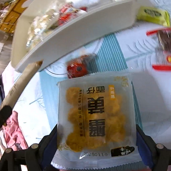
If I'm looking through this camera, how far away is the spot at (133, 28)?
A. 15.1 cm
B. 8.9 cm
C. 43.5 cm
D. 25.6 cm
A
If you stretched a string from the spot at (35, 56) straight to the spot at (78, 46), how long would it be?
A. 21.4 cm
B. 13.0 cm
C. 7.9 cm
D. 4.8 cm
C
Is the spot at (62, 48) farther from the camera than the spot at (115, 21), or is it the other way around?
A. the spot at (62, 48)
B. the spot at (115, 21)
A
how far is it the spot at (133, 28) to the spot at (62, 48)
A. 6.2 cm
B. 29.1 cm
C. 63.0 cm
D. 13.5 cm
D
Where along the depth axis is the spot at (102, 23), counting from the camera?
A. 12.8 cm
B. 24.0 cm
A
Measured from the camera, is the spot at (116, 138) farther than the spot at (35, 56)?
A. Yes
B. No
B
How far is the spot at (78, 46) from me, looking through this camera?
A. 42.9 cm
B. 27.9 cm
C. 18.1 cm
C
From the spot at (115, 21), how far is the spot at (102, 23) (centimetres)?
1.9 cm.
